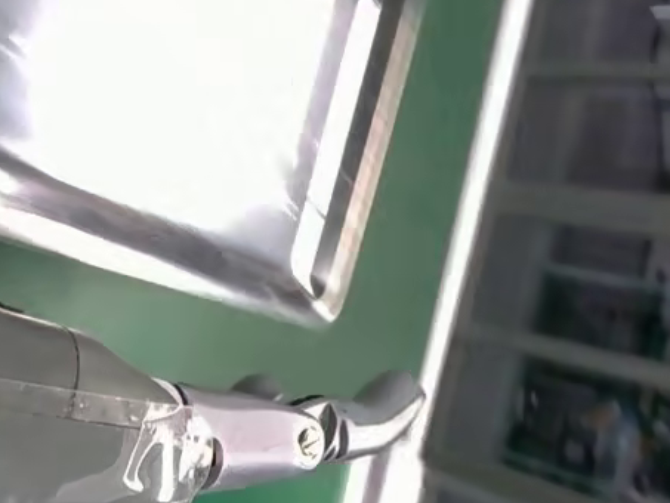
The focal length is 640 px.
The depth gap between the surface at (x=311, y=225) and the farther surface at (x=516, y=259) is 2.4 m.
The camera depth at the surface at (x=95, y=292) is 0.3 m.
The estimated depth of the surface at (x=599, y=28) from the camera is 2.8 m.
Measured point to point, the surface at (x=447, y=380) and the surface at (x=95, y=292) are 2.4 m apart.
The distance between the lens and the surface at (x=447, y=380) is 2.6 m.
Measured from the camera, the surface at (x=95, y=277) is 0.3 m away.
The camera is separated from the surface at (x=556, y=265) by 2.6 m.
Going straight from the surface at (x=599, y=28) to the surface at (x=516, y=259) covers 1.0 m.
